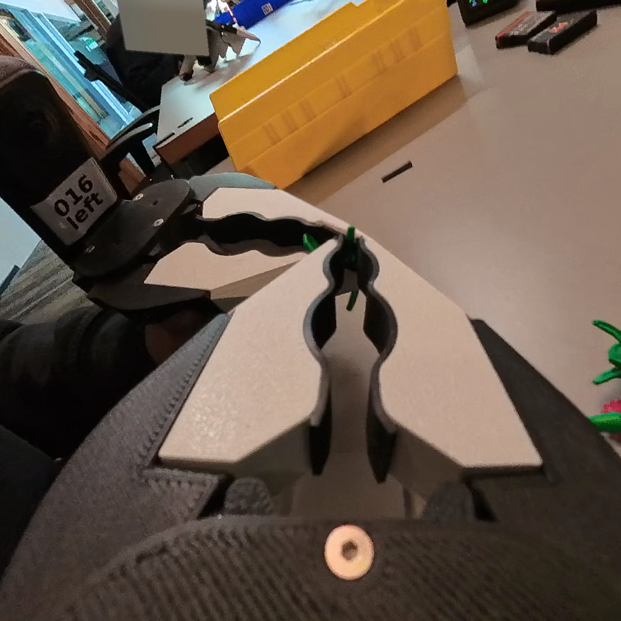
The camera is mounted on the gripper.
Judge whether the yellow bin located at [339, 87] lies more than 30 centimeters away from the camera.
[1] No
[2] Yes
2
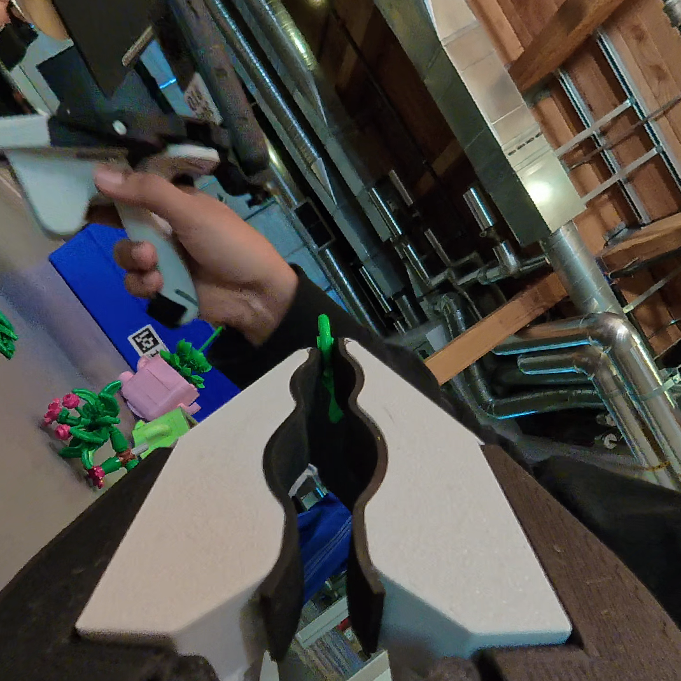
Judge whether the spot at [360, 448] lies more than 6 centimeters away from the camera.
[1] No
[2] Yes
2
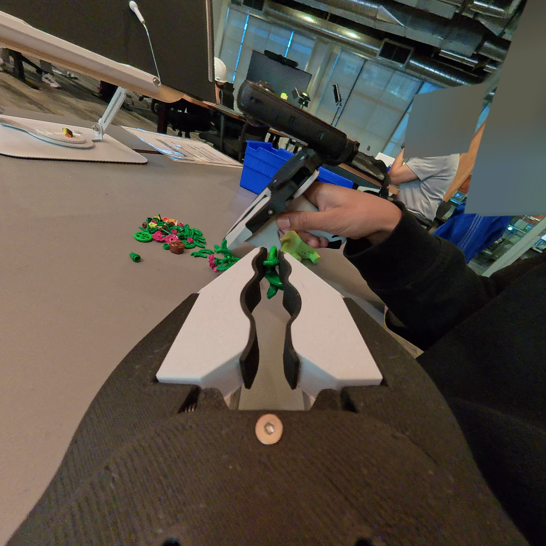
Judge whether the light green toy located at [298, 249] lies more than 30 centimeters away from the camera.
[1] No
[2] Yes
2
